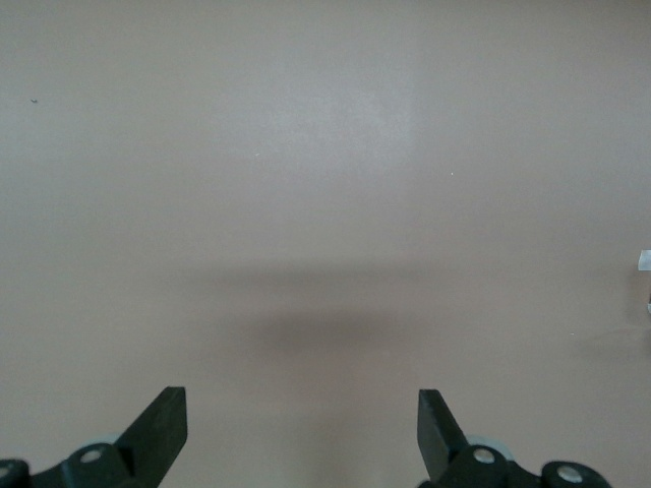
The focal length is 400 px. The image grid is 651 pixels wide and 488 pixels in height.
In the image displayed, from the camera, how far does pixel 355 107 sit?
541mm

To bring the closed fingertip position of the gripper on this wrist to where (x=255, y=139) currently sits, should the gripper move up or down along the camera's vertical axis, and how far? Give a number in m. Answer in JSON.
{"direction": "up", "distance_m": 0.213}

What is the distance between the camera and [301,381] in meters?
0.601

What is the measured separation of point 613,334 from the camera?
59.1cm

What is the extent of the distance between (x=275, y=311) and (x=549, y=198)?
42.9 cm

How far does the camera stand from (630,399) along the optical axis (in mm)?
606

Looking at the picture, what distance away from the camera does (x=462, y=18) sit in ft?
1.716

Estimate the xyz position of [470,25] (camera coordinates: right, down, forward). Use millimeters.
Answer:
(190, -299, 525)

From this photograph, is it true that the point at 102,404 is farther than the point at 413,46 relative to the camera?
Yes

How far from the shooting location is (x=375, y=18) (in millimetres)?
523

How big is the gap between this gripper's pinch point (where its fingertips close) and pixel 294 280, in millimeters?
416

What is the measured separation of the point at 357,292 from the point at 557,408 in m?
0.366

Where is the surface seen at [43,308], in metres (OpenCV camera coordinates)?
(-0.427, 0.090, 0.584)

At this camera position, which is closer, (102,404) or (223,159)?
(223,159)

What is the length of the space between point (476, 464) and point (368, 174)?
482 millimetres

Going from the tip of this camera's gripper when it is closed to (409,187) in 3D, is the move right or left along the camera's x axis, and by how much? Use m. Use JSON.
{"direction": "right", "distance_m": 0.124}

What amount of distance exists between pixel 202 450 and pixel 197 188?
41.0cm

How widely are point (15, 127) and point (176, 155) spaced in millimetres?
226

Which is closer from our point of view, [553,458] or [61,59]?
[61,59]

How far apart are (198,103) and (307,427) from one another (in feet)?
1.661

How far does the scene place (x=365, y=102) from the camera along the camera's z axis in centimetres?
54.0

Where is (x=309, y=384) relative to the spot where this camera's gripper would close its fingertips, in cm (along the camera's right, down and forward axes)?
(-1.9, 14.6, 43.7)

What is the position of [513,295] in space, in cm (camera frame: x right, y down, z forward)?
(27.3, 7.0, 58.2)

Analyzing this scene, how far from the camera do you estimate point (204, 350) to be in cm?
59.4

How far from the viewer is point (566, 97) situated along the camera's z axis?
21.20 inches
